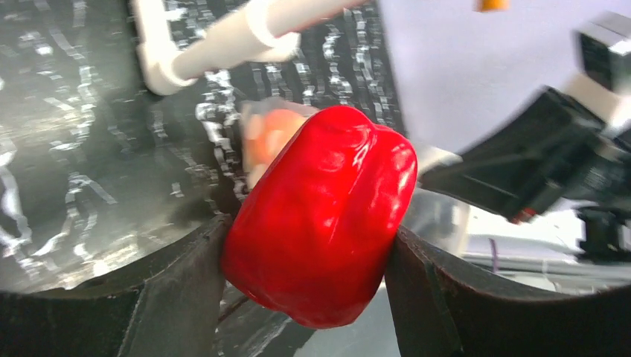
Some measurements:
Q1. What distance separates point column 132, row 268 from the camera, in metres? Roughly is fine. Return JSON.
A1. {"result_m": 0.08}

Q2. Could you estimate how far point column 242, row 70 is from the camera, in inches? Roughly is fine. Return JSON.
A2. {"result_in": 17}

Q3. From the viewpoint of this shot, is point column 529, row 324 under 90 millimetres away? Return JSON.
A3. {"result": true}

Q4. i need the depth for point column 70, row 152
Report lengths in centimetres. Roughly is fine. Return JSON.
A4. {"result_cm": 27}

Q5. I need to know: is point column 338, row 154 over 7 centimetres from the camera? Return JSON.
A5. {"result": true}

